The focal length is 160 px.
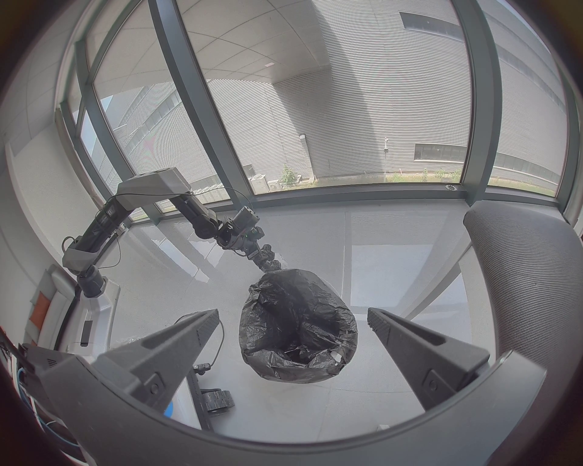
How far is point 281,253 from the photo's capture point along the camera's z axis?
703 millimetres

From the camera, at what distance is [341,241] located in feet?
2.15

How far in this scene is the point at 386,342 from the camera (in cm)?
6.7

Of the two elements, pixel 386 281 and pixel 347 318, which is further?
pixel 386 281

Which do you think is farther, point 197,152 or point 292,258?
point 197,152

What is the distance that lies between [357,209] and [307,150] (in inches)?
15.60

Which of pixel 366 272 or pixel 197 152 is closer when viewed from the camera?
pixel 366 272

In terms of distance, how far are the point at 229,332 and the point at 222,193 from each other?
2.837 feet

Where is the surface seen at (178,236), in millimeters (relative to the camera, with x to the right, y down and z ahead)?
(-860, 17, 1056)

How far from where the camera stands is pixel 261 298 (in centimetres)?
33.8

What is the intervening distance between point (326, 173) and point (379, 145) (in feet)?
1.01

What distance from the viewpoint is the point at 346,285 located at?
0.52 metres

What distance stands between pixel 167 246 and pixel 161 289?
408 millimetres

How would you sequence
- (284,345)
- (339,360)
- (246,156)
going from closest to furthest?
(339,360) → (284,345) → (246,156)

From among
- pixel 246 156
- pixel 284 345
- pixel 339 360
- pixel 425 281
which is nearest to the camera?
pixel 339 360

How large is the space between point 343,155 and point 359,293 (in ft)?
2.10

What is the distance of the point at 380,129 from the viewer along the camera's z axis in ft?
1.89

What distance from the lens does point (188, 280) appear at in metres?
0.74

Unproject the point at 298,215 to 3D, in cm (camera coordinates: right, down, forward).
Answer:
(4.0, -10.0, 84.1)

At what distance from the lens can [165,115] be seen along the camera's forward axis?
693 millimetres

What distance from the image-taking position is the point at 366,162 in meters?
0.70

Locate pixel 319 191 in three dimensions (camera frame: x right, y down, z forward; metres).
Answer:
(0.158, -0.232, 0.835)

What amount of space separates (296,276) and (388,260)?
0.41 m
